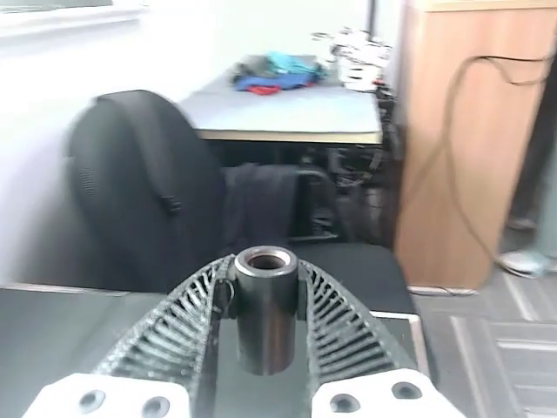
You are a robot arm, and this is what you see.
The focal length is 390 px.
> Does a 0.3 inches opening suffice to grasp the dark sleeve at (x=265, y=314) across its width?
No
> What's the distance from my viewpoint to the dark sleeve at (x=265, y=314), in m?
Roughly 0.121 metres from the viewpoint.
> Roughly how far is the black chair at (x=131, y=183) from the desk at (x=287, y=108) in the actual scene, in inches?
About 16.4 inches, straight-line.
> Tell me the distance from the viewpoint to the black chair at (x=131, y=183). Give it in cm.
Approximately 54.3 centimetres.
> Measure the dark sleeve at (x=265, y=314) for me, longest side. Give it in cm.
Around 4.2 centimetres, longest side.
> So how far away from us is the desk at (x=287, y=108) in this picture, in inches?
Somewhere near 33.4 inches.
